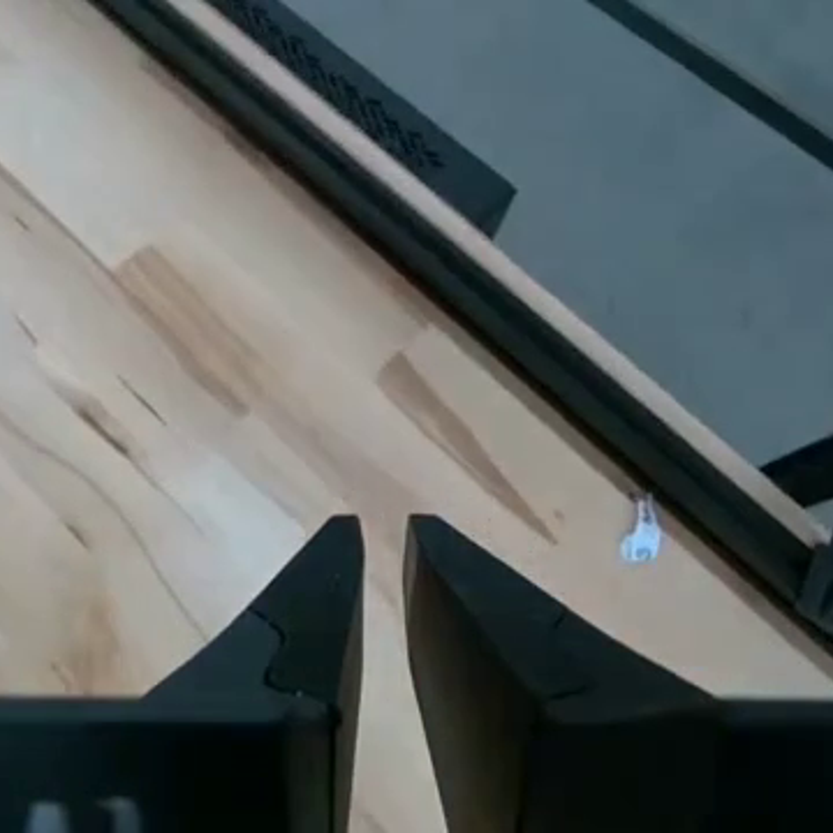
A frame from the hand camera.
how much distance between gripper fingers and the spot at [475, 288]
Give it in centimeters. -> 24.3
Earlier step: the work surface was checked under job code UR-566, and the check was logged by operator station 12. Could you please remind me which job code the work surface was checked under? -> Job code UR-566
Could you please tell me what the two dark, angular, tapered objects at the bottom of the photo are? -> They are the two fingers of the gripper.
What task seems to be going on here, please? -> Possibly picking up a small whitish object
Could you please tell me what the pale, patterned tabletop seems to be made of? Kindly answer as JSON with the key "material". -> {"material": "wood"}
